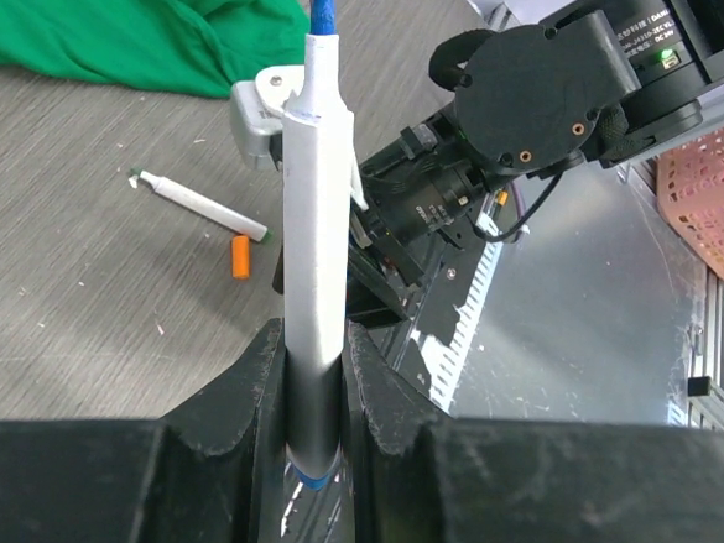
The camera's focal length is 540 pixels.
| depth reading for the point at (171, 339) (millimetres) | 347 |
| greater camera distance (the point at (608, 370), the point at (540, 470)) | point at (608, 370) |
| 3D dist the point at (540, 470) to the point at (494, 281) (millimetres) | 550 |
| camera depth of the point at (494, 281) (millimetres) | 570 |
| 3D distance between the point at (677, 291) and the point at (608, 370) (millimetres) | 256 |
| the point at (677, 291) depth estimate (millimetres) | 822 |
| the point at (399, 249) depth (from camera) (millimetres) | 295 |
